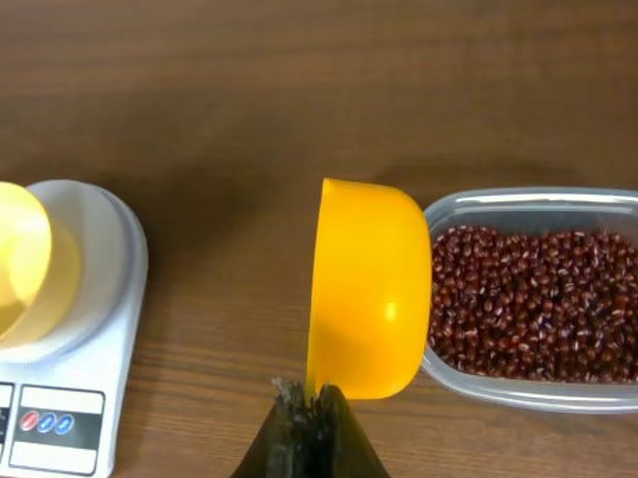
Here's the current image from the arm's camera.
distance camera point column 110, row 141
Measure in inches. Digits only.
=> 16.5
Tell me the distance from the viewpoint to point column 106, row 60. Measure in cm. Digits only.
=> 45.6
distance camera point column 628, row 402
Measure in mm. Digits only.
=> 220
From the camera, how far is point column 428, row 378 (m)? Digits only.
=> 0.305
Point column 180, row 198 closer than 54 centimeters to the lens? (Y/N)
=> Y
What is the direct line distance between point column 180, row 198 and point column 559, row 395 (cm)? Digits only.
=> 31.0
